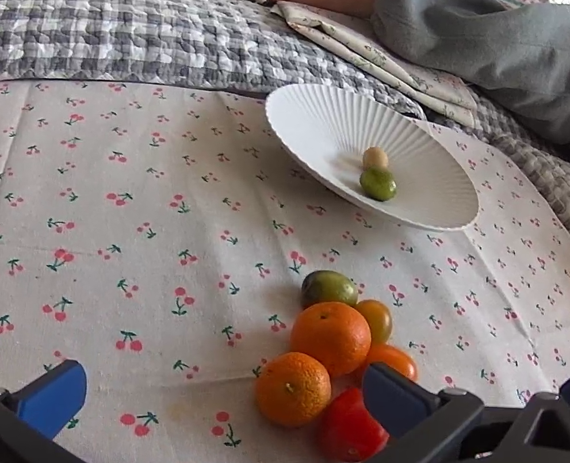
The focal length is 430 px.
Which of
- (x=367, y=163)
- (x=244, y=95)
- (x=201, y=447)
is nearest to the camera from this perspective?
(x=201, y=447)

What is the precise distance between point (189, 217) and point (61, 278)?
9.9cm

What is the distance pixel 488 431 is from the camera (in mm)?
84

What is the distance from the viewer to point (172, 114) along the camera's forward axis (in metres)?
0.380

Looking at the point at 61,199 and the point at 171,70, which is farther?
the point at 171,70

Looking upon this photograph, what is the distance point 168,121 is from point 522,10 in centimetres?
59.1

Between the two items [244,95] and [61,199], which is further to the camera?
[244,95]

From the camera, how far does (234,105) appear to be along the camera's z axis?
1.392 feet

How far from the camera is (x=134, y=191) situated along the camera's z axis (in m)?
0.294

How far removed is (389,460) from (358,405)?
0.137 metres

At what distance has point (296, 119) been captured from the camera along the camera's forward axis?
396 millimetres

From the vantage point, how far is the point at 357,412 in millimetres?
193

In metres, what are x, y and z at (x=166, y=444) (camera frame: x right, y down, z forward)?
(-0.054, 0.100, 0.179)

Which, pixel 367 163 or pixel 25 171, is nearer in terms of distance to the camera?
pixel 25 171

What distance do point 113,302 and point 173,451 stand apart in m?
0.092

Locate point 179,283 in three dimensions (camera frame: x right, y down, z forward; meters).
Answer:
(-0.063, 0.031, 0.251)

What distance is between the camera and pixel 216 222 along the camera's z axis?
0.294 metres

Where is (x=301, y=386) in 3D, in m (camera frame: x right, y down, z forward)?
(0.009, 0.073, 0.194)

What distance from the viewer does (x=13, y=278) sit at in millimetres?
209

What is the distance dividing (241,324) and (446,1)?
2.092 ft

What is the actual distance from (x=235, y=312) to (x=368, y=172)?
0.617ft

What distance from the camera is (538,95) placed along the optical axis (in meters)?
0.604

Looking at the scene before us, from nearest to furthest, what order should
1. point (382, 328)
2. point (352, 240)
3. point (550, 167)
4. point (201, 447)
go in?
point (201, 447) < point (382, 328) < point (352, 240) < point (550, 167)
